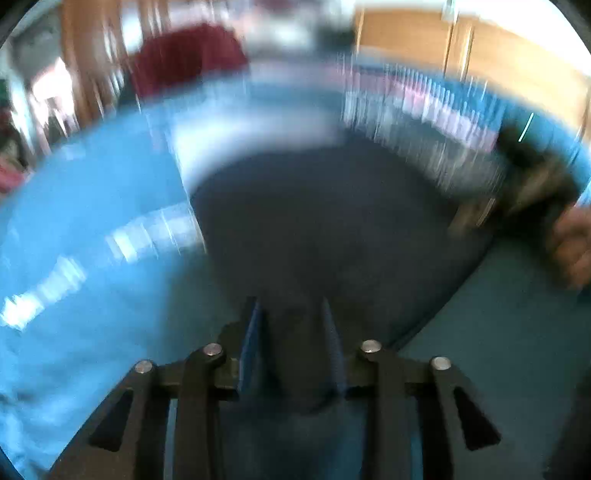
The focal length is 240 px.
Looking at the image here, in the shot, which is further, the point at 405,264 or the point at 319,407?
the point at 405,264

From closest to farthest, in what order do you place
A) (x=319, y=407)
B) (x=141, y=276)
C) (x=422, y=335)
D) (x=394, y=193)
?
(x=319, y=407) < (x=422, y=335) < (x=141, y=276) < (x=394, y=193)

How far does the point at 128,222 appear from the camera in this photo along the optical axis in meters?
0.172

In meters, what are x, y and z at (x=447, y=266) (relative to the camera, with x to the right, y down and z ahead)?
(0.104, 0.018, 0.136)

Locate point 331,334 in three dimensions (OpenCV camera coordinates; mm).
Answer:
(15, 38, 89)

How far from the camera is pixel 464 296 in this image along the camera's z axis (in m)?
0.121

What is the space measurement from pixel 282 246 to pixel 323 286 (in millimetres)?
38

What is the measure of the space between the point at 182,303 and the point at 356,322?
3.83 inches

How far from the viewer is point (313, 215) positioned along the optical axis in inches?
6.62

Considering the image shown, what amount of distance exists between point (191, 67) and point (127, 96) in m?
0.448

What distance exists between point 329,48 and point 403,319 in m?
1.530

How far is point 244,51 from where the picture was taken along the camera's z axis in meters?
1.101

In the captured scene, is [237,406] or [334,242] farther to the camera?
[334,242]

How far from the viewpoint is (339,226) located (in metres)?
0.161

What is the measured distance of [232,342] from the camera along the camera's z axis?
0.258 feet

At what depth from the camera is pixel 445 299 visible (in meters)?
0.120

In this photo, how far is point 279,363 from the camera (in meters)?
0.101

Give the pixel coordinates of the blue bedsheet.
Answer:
(83, 227)
